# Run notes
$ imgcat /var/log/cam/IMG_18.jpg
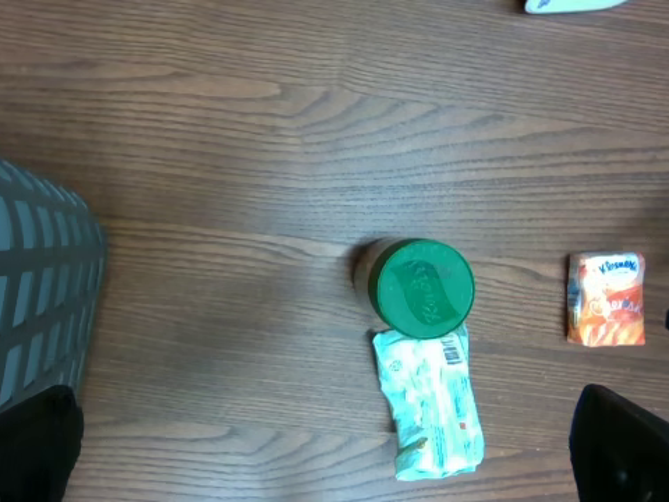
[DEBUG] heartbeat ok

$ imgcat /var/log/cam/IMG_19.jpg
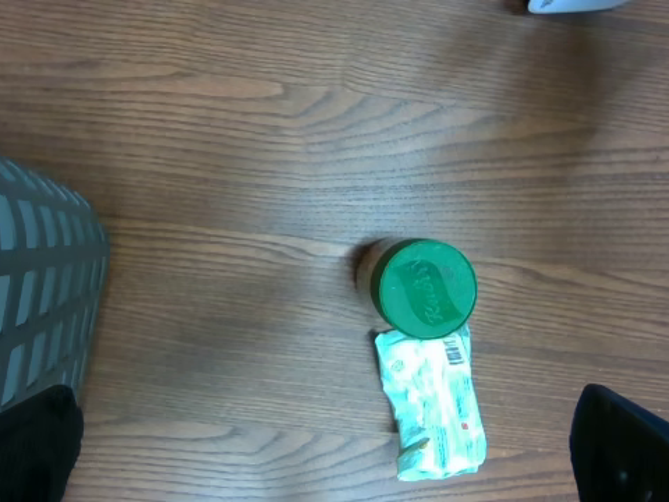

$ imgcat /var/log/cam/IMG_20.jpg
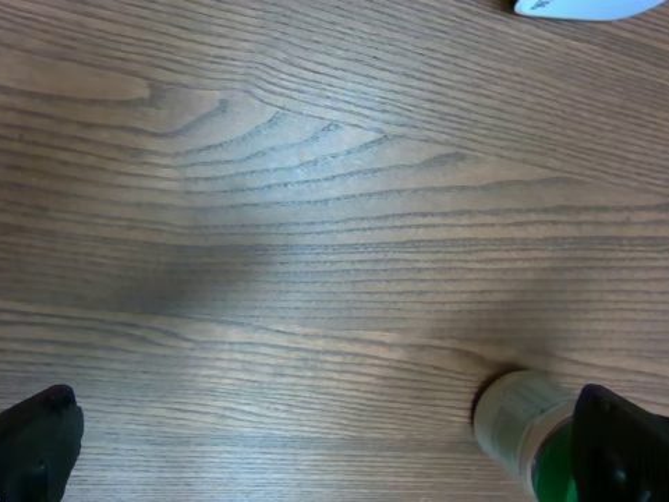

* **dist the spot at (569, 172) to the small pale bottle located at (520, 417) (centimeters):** 16.1
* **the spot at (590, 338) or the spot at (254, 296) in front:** spot at (254, 296)
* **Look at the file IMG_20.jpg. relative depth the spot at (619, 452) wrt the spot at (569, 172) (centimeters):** -23.1
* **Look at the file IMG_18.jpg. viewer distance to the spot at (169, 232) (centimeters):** 35.9
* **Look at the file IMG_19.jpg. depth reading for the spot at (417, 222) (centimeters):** 38.2
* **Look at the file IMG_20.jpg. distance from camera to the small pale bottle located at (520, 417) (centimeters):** 28.2
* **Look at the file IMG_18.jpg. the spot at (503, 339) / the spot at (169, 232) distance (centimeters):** 29.5
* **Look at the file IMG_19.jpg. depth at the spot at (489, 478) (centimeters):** 40.0
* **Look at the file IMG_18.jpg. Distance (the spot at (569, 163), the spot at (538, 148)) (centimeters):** 3.0
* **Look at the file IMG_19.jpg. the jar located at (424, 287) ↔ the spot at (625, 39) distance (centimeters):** 29.4
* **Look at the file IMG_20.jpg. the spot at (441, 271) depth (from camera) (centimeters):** 29.4
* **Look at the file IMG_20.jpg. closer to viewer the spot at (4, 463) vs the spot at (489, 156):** spot at (4, 463)
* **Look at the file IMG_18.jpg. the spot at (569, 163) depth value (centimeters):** 39.9
